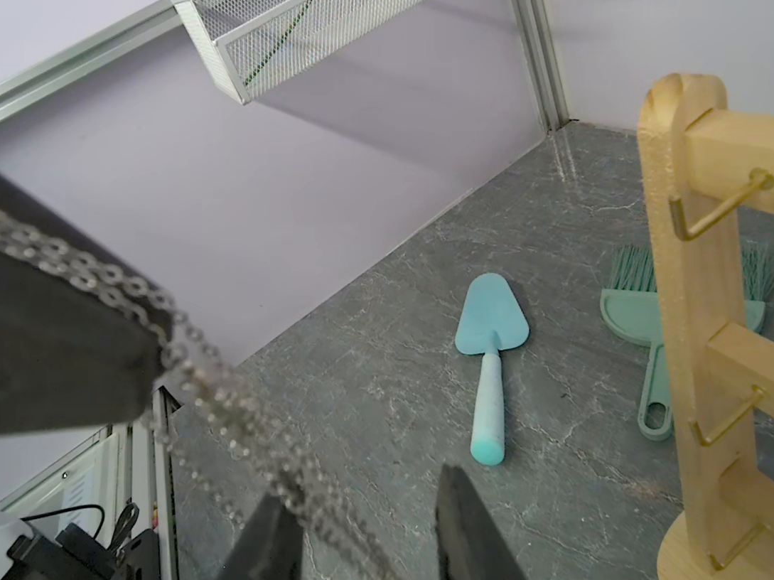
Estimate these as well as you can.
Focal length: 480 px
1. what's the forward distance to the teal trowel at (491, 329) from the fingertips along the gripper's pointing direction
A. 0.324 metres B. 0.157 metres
A.
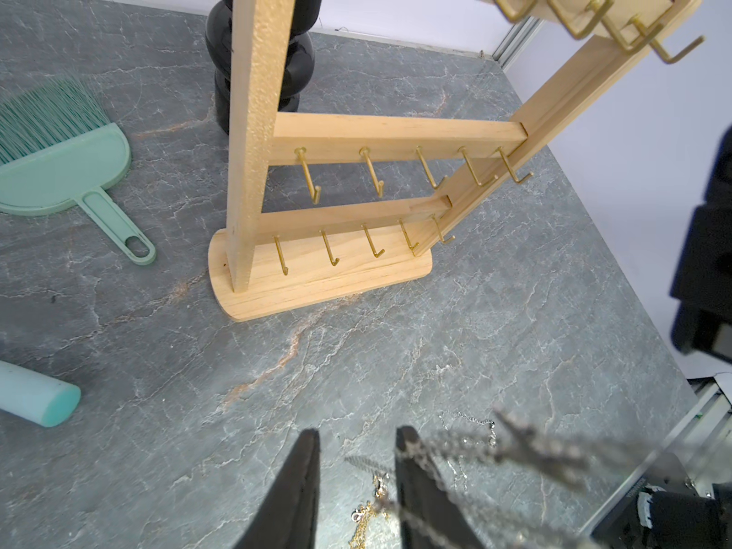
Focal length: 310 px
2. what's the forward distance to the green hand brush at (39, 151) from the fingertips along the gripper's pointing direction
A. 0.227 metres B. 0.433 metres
A.
